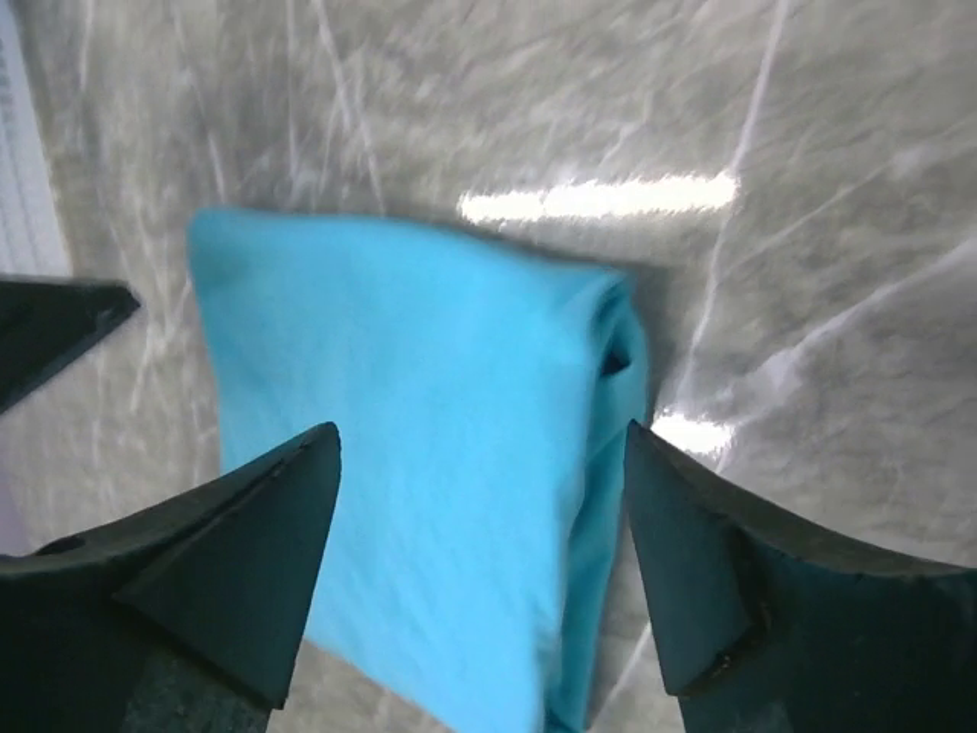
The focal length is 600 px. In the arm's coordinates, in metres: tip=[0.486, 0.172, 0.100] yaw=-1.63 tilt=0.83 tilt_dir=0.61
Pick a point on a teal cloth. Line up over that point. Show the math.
Teal cloth: pixel (477, 370)
Spot straight below the gripper: (570, 390)
Error right in the picture ≈ -0.039 m
Error up in the picture ≈ 0.000 m
Picture right, in the arm's axes = (cos(yaw), sin(yaw)) = (cos(-1.63), sin(-1.63)) = (-0.059, -0.998)
Picture up, in the arm's axes = (-sin(yaw), cos(yaw)) = (0.998, -0.059)
Move = error right × picture right + error up × picture up = -0.039 × (-0.059, -0.998) + 0.000 × (0.998, -0.059) = (0.002, 0.039) m
New position = tip + move = (0.486, 0.172) + (0.002, 0.039) = (0.488, 0.211) m
Distance to move = √(0.002² + 0.039²) = 0.039 m
Lined up to begin with (within 0.02 m)? 0.039 ≥ 0.02, so no
